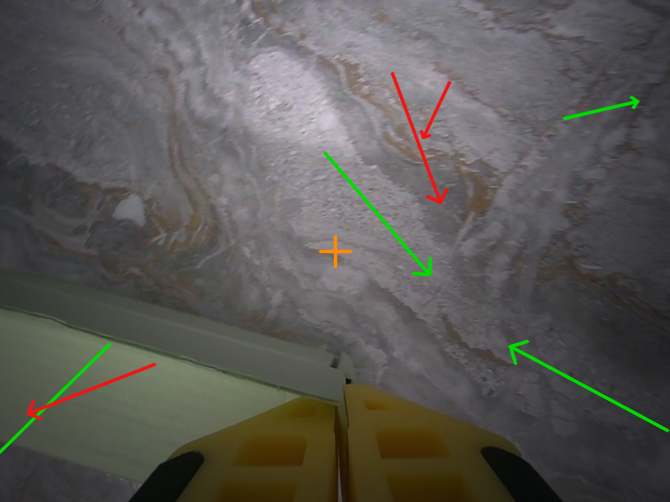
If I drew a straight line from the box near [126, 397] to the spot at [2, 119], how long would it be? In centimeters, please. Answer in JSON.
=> {"result_cm": 26}
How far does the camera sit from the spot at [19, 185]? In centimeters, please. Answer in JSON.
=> {"result_cm": 25}
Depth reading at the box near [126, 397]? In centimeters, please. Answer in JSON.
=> {"result_cm": 10}
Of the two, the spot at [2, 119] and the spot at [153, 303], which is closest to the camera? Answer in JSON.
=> {"result": "spot at [153, 303]"}
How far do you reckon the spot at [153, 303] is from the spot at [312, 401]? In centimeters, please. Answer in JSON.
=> {"result_cm": 18}
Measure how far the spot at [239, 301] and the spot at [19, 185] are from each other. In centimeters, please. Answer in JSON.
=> {"result_cm": 16}
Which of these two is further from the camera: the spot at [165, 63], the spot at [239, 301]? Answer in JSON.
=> {"result": "spot at [165, 63]"}
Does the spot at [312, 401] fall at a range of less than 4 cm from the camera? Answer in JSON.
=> {"result": false}
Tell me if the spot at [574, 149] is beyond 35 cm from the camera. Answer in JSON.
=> {"result": false}
